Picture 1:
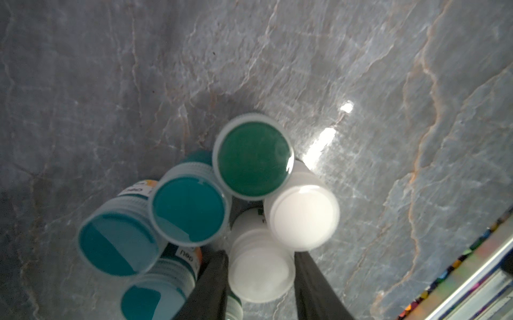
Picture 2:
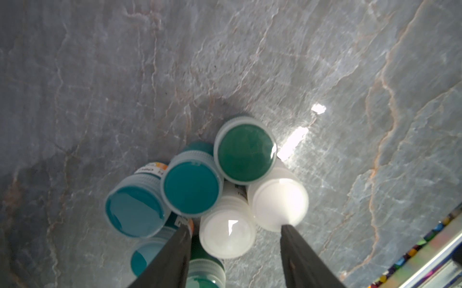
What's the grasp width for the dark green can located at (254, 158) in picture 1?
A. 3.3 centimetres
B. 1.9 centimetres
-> A.
